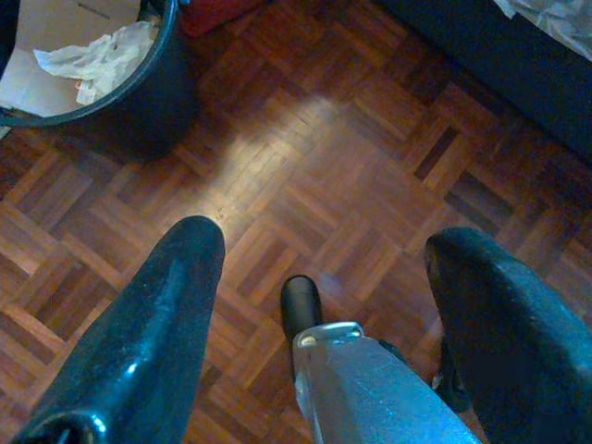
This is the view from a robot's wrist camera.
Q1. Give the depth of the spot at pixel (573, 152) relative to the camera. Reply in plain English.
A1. About 0.711 m.

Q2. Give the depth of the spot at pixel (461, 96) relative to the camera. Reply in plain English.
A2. About 0.715 m.

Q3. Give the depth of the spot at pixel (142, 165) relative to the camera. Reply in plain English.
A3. About 0.674 m.

